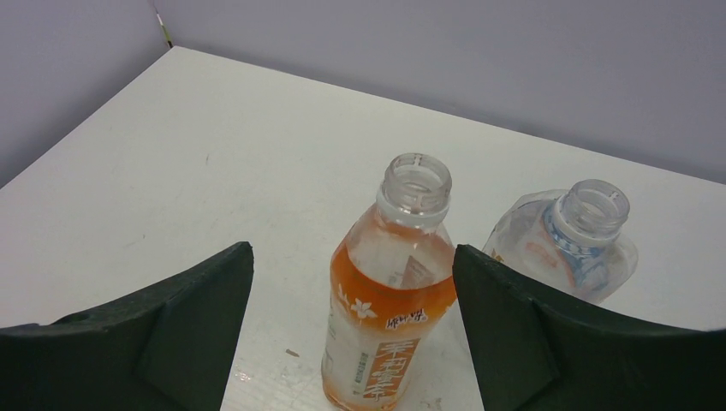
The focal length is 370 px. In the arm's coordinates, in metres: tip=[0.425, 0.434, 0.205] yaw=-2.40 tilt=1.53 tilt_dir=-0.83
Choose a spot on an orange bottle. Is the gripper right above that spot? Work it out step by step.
Orange bottle: pixel (389, 300)
Spot straight below the gripper: (353, 283)
Gap right in the image ≈ 0.017 m
Gap up in the image ≈ -0.008 m
Image right, in the arm's axes = (cos(yaw), sin(yaw)) = (cos(-2.40), sin(-2.40)) = (-0.737, -0.675)
Image up, in the arm's axes = (-sin(yaw), cos(yaw)) = (0.675, -0.737)
Move = gap right × image right + gap up × image up = 0.017 × (-0.737, -0.675) + (-0.008) × (0.675, -0.737) = (-0.018, -0.006) m
Goal = tip + move = (0.425, 0.434) + (-0.018, -0.006) = (0.407, 0.428) m
Distance to move = √((-0.018)² + (-0.006)²) = 0.019 m
Lined up (within 0.02 m)? 0.019 < 0.02, so yes
